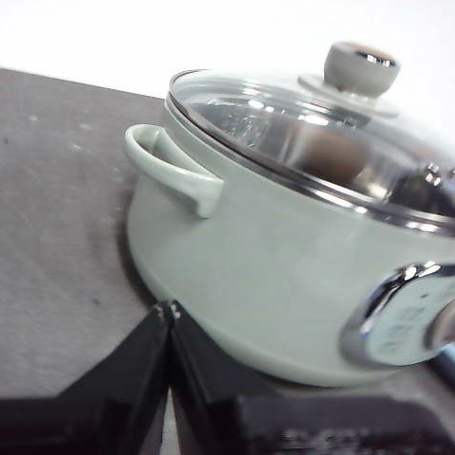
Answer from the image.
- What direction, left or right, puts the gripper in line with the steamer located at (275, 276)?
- right
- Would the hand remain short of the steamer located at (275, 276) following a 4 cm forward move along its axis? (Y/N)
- Y
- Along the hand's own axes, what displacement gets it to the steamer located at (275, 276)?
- right 5.7 cm / down 3.2 cm / forward 9.0 cm
